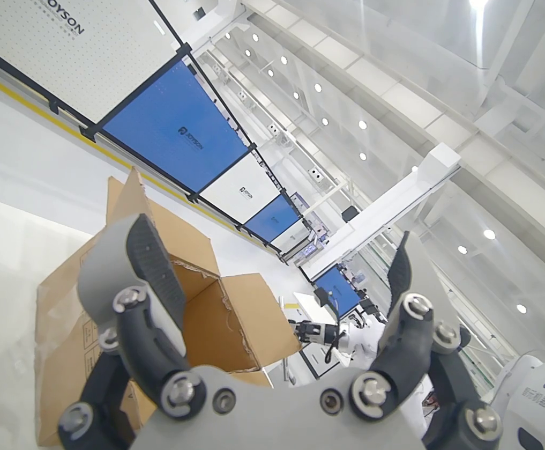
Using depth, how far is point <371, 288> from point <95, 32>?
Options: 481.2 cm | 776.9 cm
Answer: 776.9 cm
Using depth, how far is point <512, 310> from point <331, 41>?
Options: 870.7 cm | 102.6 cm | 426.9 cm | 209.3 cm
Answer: 870.7 cm
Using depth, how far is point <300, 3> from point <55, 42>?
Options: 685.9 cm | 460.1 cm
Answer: 685.9 cm
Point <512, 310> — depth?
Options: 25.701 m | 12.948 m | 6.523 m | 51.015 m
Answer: 6.523 m
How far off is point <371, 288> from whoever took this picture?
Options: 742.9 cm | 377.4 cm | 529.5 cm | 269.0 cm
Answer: 742.9 cm
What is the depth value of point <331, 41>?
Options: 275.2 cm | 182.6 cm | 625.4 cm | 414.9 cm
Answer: 625.4 cm
